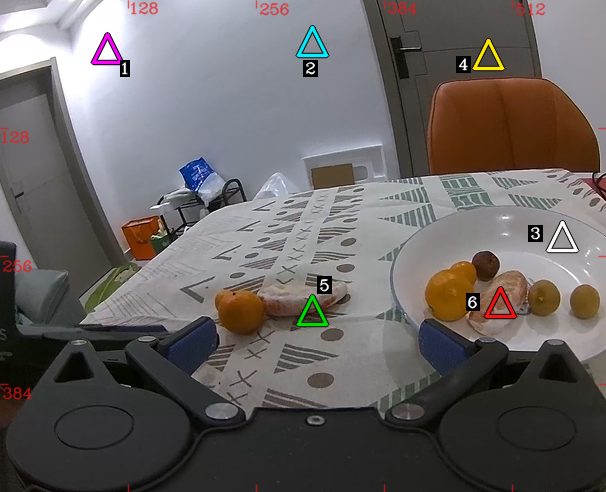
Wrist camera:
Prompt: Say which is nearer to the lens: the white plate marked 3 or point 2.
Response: white plate marked 3

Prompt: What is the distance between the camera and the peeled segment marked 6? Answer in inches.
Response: 7.5

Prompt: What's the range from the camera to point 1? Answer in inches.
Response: 68.6

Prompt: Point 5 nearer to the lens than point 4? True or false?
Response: True

